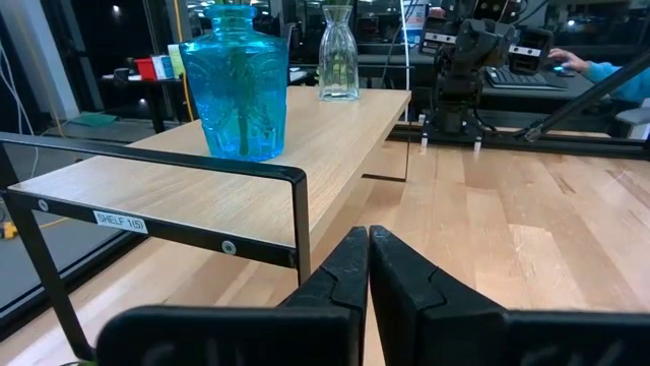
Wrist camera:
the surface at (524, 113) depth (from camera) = 947 millimeters.
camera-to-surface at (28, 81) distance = 3179 millimeters.
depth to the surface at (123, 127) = 3530 millimeters.
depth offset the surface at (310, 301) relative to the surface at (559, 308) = -240 millimeters.
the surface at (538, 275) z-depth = 342 millimeters.
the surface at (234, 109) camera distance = 221 millimeters.
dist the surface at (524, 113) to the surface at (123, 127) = 3823 millimeters.
